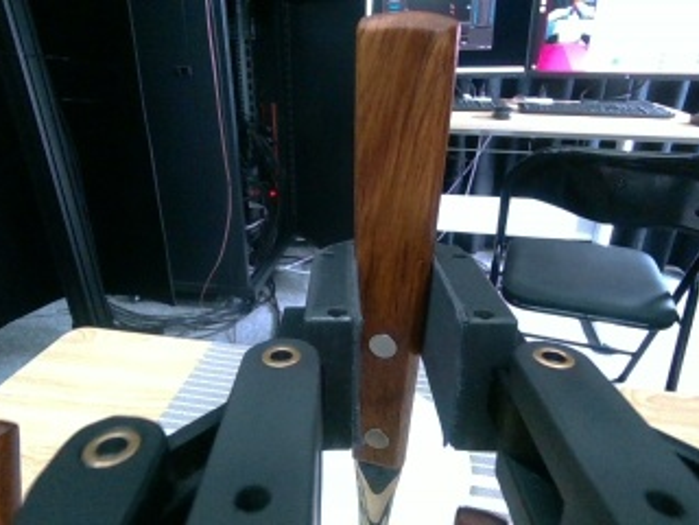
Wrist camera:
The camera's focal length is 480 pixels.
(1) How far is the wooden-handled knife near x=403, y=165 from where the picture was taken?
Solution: 8.2 cm.
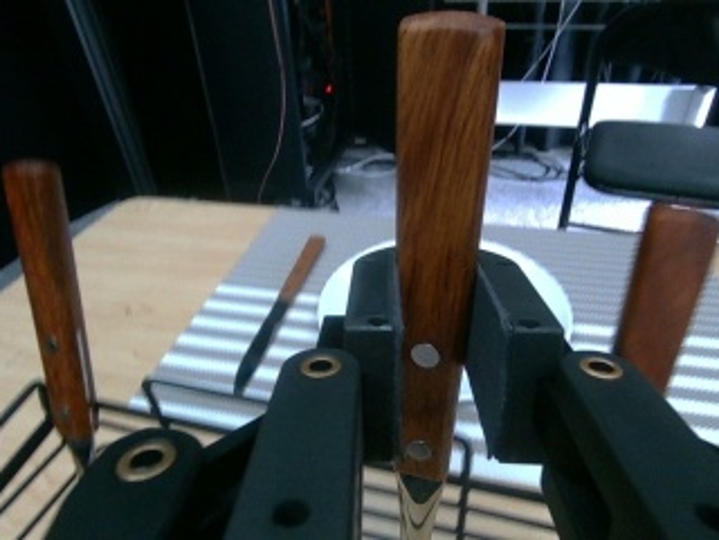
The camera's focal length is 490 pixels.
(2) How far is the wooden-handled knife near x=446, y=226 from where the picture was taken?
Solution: 8.4 cm.
